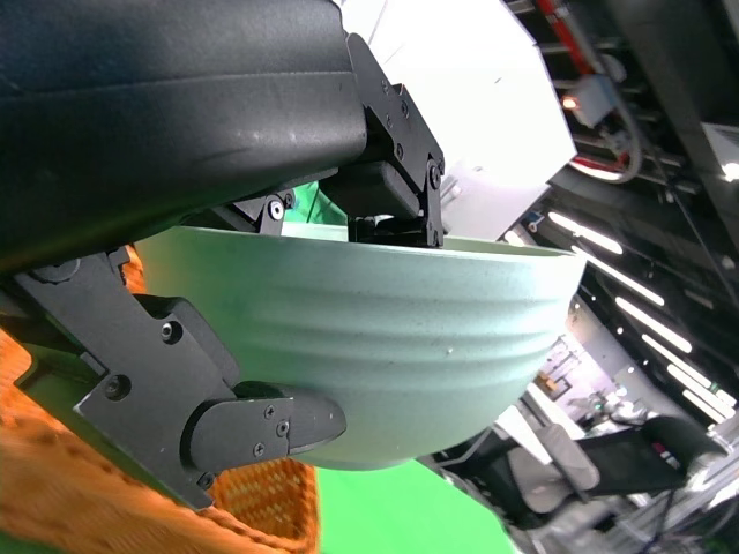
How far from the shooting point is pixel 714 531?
216.2cm

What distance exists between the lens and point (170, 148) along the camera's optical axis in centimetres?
7.3

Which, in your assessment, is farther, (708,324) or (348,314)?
(708,324)

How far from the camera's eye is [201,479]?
0.351 feet

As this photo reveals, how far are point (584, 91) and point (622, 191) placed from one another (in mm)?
1321

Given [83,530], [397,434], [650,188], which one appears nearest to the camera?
[397,434]

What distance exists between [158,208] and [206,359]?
0.148 ft

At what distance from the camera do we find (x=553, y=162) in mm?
2330

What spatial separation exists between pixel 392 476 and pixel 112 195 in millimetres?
564

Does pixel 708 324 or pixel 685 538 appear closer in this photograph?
pixel 685 538

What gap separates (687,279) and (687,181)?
3.892 feet

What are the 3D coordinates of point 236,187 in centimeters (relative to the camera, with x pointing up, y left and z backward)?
(1.7, 2.7, -8.6)

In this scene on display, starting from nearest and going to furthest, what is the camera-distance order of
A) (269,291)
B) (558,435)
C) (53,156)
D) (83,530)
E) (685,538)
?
(53,156), (269,291), (83,530), (558,435), (685,538)

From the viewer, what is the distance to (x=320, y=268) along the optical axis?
0.447 feet

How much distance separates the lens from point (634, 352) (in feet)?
16.44

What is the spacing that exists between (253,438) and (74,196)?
0.08 metres

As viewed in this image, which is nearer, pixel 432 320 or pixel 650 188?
pixel 432 320

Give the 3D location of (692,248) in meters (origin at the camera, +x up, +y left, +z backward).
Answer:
(0.261, -2.765, -3.933)

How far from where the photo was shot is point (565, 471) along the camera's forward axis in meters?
1.56

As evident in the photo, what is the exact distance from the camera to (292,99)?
9.3 cm

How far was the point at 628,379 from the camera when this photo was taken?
501.7 centimetres

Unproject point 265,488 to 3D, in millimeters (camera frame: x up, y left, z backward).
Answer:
(-143, 76, -306)

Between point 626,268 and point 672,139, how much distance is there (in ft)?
6.21
